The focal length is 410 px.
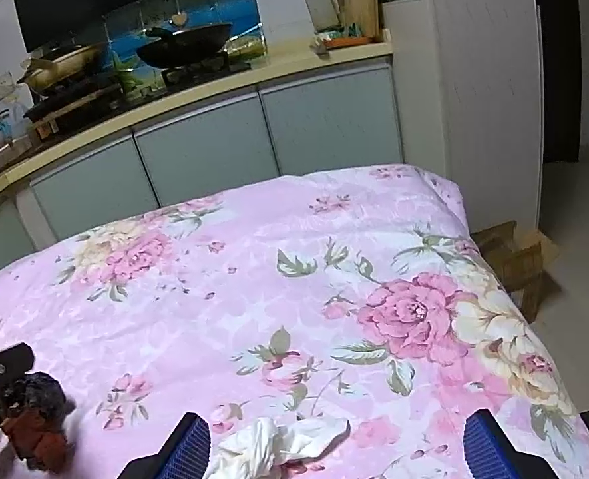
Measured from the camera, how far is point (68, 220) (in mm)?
1129

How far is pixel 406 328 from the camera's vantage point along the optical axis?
237 mm

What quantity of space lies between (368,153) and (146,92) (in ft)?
2.513

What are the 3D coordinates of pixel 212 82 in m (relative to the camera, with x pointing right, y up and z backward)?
(-0.227, 0.432, -1.053)

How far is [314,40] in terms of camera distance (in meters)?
1.464

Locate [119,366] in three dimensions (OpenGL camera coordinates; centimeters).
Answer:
(-13.4, -8.9, -27.8)

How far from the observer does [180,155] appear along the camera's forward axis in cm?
111.8

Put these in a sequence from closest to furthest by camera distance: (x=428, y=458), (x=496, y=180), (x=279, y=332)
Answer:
(x=428, y=458) → (x=279, y=332) → (x=496, y=180)

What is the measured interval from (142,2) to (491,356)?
5.531 ft

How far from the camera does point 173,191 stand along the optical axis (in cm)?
116.2

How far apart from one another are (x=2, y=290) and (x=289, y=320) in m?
0.425

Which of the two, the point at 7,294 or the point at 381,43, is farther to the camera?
the point at 381,43

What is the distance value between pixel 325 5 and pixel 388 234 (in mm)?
1387

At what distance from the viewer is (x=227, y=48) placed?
1.470 metres

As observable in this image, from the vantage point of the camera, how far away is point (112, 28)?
4.464ft

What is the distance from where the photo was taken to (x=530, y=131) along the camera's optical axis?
3.098 ft

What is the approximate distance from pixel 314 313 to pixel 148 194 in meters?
0.999

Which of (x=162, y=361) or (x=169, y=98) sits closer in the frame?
(x=162, y=361)

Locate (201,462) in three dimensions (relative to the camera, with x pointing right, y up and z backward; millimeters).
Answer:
(-28, -62, -103)

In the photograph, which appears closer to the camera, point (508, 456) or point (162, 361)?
point (508, 456)

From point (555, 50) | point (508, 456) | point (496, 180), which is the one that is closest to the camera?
point (508, 456)

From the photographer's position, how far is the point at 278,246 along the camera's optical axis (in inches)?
14.15

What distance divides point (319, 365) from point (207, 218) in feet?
0.859
